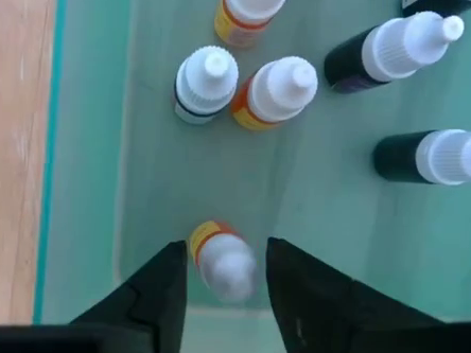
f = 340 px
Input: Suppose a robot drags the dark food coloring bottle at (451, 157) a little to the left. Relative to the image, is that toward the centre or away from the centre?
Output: toward the centre
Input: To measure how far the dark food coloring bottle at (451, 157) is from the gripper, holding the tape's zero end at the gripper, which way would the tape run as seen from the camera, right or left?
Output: right
